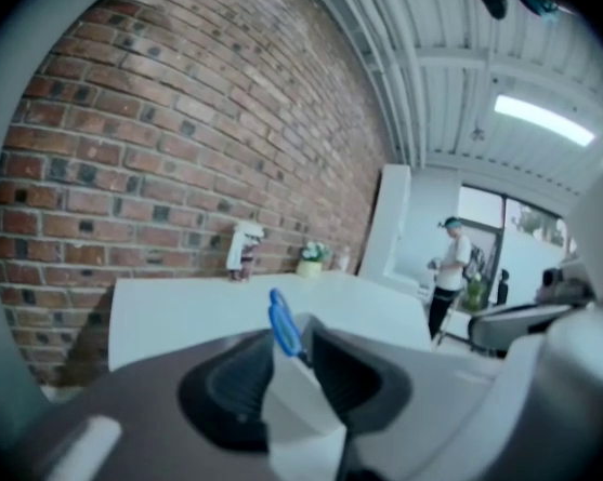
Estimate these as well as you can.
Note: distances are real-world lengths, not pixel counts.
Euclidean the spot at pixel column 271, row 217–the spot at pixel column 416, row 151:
2.499 m
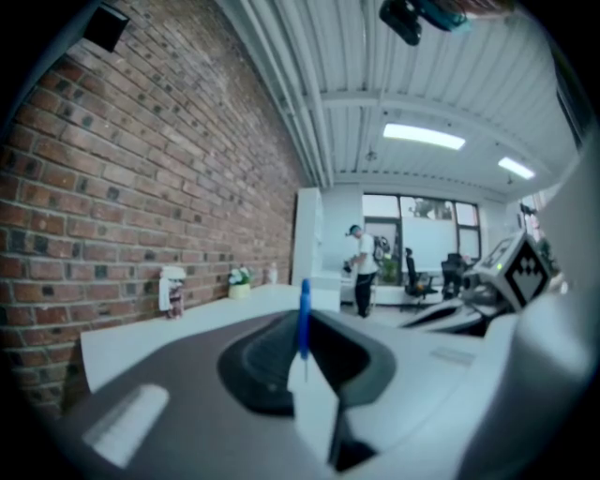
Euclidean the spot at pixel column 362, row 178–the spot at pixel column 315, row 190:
1.701 m
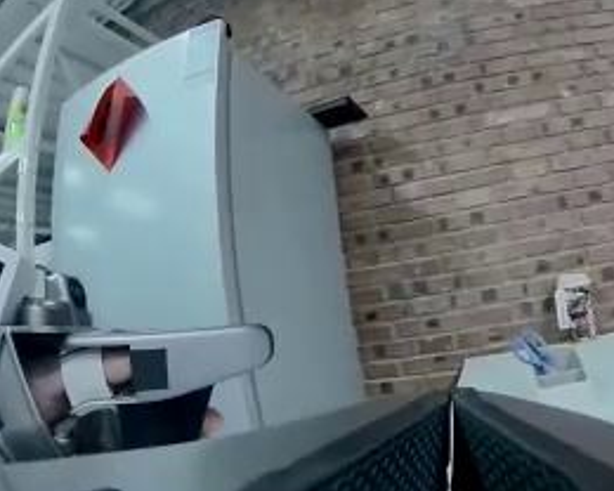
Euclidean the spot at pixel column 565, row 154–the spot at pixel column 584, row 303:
0.437 m
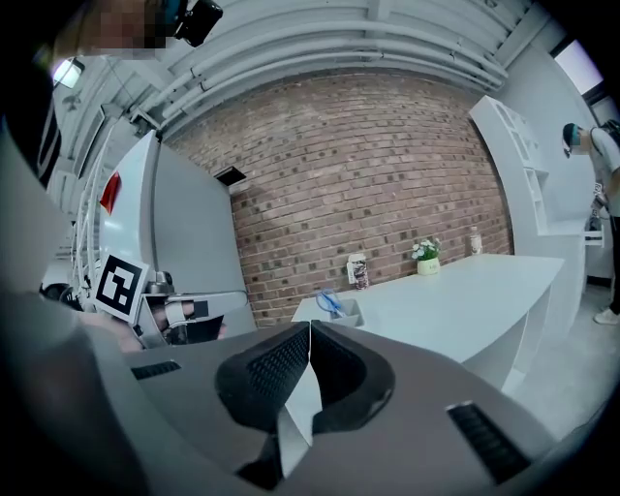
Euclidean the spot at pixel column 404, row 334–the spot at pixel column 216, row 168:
1.344 m
